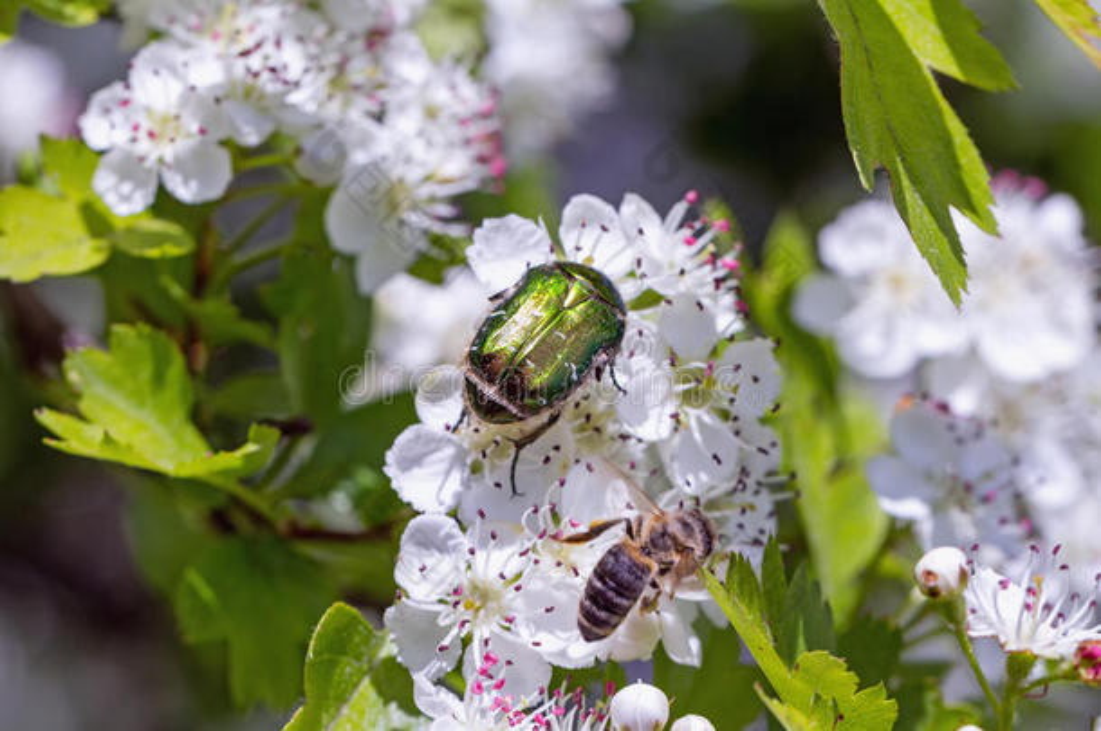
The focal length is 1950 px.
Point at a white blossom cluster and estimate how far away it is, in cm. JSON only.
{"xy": [583, 457], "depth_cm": 16.4}
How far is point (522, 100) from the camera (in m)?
0.248
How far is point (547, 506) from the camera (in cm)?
16.0
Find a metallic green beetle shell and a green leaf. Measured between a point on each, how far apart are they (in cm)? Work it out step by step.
Metallic green beetle shell: pixel (542, 342), depth ≈ 16.1 cm
Green leaf: pixel (145, 412), depth ≈ 17.3 cm
Offset across the image ≈ 3.6 cm
Depth offset = 17.3 - 16.1 = 1.2 cm
Total distance = √(offset across the image² + depth offset²) = √(3.6² + 1.2²) = 3.8 cm
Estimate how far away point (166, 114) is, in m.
0.174
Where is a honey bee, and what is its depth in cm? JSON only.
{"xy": [641, 564], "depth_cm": 15.6}
